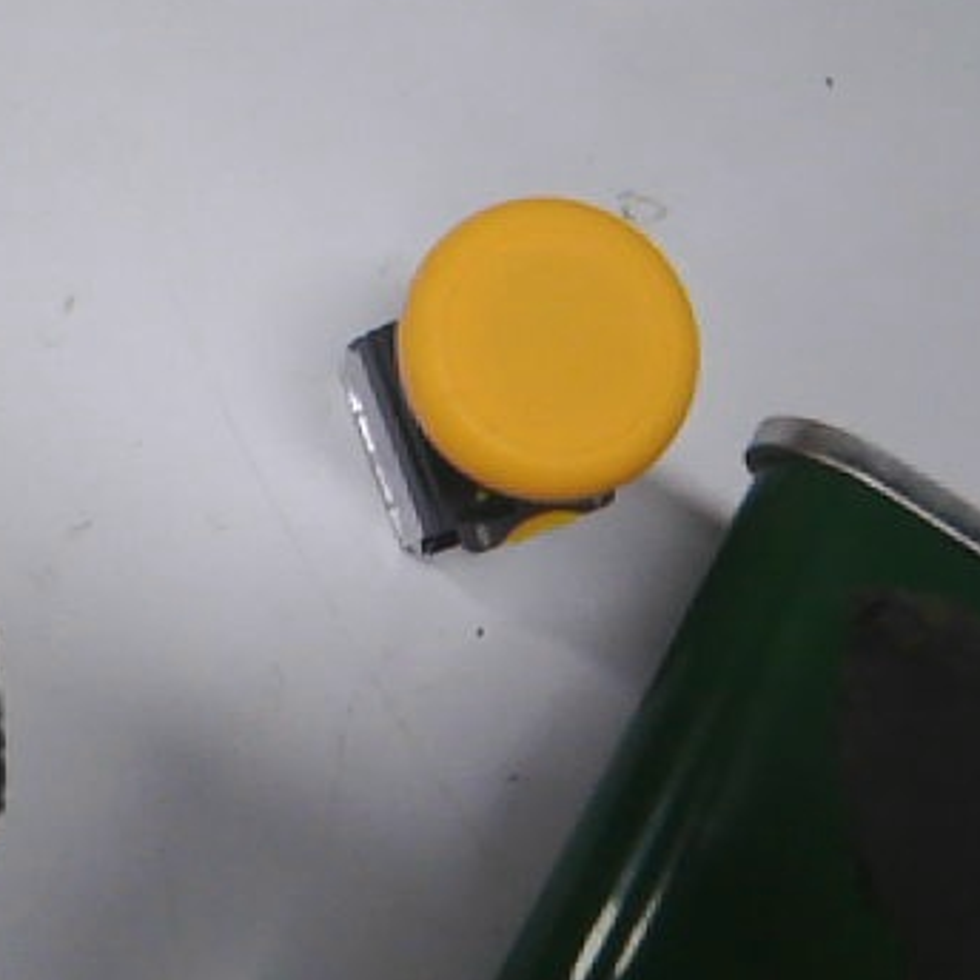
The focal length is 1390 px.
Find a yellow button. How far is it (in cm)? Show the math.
Pixel: (545, 331)
Opposite edges: (548, 200), (548, 499)
Apparent size = 499 - 200 = 299 px
Actual size ≈ 3.8 cm
Depth = focal length · actual size / apparent size = 1390 · 3.8 / 299 = 17.7 cm
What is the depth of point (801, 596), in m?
0.176
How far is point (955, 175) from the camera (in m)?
0.271
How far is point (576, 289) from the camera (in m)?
0.174
